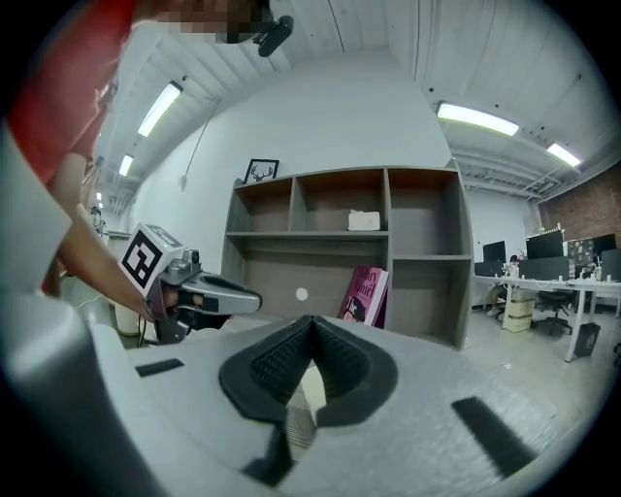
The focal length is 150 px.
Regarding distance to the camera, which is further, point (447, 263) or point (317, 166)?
point (317, 166)

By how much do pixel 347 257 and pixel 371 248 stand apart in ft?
0.30

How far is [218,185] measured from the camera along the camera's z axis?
870mm

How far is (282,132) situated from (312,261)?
0.78m

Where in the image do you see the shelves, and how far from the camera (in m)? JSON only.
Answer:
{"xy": [427, 244], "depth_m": 0.448}

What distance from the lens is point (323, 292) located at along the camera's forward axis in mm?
553

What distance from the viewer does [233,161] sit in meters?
0.86

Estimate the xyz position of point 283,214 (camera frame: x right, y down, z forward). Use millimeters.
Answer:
(-127, -138, 647)

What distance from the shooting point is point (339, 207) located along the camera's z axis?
57.6 centimetres

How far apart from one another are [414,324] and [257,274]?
0.68 m

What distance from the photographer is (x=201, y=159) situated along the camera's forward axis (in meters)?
1.04

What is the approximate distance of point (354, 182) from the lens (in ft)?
1.66

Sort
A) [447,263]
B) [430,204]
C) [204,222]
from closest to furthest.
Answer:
[447,263] → [430,204] → [204,222]

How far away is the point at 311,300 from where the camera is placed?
1.847 feet

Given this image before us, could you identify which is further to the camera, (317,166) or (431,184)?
(317,166)

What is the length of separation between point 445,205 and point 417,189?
0.12 m

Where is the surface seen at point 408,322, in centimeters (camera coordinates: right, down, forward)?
(35.0, 28.2, 43.4)

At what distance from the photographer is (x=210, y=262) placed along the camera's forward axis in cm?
80.0
